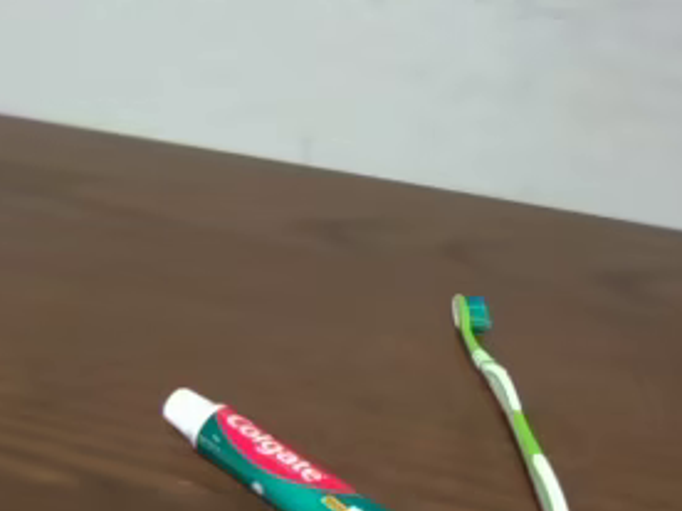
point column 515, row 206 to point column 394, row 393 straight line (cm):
26
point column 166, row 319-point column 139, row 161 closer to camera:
point column 166, row 319
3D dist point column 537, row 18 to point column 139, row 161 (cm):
30
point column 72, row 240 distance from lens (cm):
48
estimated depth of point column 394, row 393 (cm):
39
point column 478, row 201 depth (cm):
61
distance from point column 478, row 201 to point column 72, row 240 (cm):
29
